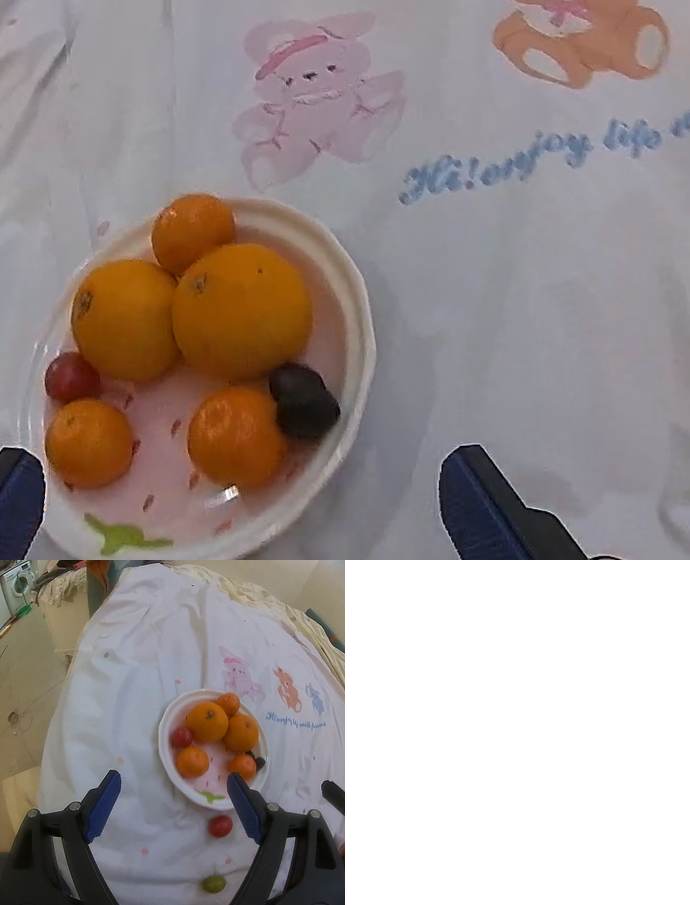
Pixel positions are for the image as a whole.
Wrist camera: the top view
Operator: Is the red cherry tomato seen at (69, 377) out past 30 in from the camera? Write 1 for yes and 0 for no.
Robot: 0
Operator: Where along the depth axis is the quilt seen at (650, 333), counting from the camera?
Robot: Its depth is about 8.4 in.
Operator: what depth is the spot at pixel (616, 167) at
Robot: I'd estimate 9.9 in.
Operator: Tell me how far into the scene the spot at pixel (611, 357) sits, measured from the camera.
Robot: It's roughly 8.5 in from the lens.
